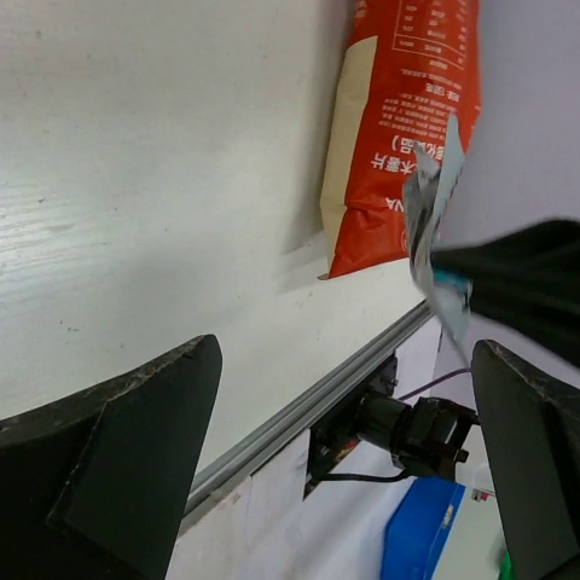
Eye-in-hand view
How far to the side of the end effector does the crisp bag at pixel <411, 67> lie?
(1) left by 40 millimetres (2) right by 40 millimetres
Answer: 2
Compute the depth of the crisp bag at pixel <411, 67> in camera coordinates.
(1) 72 millimetres (2) 340 millimetres (3) 157 millimetres (4) 737 millimetres
Answer: 2
